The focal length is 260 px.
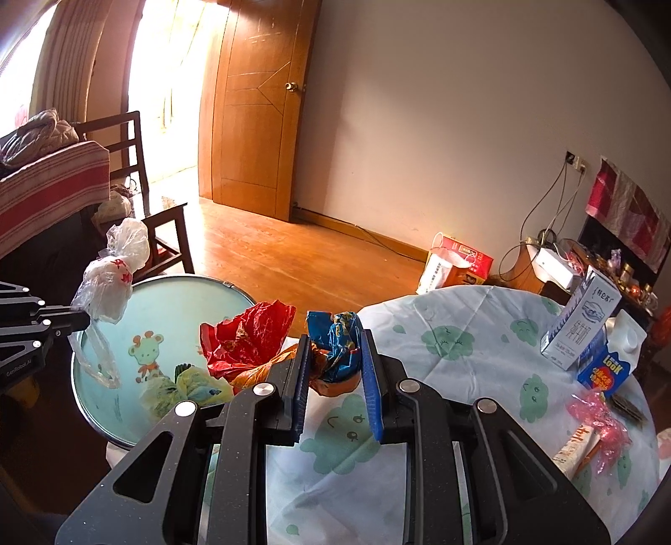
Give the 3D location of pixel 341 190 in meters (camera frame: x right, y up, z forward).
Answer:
(0.066, 0.581, 1.706)

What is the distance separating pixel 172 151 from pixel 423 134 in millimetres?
3103

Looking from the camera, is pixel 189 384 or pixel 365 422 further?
pixel 189 384

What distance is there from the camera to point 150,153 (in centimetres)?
242.4

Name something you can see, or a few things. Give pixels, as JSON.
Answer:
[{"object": "blue carton", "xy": [608, 361]}, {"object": "milk carton", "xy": [579, 319]}, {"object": "pink wrapper", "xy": [596, 419]}, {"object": "snack box", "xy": [575, 449]}]

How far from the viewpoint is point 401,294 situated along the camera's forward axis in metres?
1.36

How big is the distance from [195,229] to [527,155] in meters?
2.21

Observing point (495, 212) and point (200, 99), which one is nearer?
point (495, 212)

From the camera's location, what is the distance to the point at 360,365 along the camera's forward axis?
0.365ft

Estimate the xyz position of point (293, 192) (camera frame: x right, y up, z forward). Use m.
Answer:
(-0.275, 0.598, 1.791)

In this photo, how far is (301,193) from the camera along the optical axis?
1.84 m

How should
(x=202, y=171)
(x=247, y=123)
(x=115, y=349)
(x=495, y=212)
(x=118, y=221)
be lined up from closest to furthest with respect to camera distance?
(x=115, y=349) → (x=118, y=221) → (x=495, y=212) → (x=247, y=123) → (x=202, y=171)

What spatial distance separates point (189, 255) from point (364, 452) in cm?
110.2

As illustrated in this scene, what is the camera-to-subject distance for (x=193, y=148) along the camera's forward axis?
2926mm

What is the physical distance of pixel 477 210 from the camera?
1377 millimetres

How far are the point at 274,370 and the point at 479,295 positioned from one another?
0.33 m

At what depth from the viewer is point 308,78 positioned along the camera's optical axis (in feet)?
4.50

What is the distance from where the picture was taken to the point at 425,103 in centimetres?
120.9
